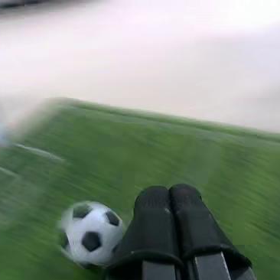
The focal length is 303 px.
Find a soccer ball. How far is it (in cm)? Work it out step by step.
Pixel: (92, 233)
Edge pixels: (75, 260), (103, 204)
Span in the image = √((103 - 75)² + (260 - 204)²) = 63 px
True span ≈ 2.4 cm
Distance = focal length × true span / span in the image = 303 × 2.4 / 63 = 11.5 cm
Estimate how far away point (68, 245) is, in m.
0.11
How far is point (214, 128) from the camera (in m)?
0.18
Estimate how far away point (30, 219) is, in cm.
14.4
